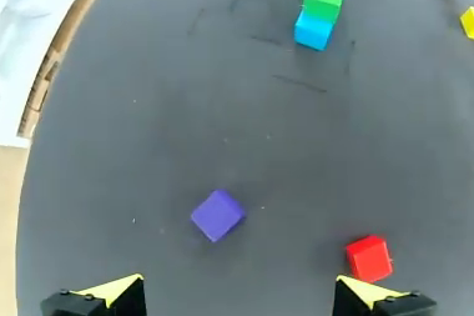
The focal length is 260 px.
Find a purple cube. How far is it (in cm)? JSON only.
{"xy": [220, 212], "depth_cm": 20.6}
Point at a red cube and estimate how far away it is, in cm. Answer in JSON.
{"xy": [369, 260], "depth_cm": 18.8}
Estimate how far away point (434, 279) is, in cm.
20.4
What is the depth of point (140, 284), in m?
0.101
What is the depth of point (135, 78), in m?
0.251
